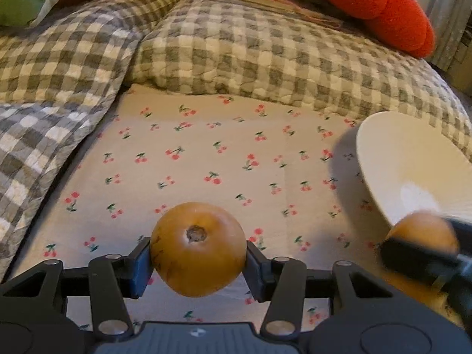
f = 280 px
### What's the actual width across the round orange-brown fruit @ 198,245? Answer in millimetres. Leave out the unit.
43

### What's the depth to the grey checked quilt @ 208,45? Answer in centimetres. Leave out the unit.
29.1

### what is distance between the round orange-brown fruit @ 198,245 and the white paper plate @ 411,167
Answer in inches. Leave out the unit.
11.1

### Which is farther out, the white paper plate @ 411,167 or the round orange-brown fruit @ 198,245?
white paper plate

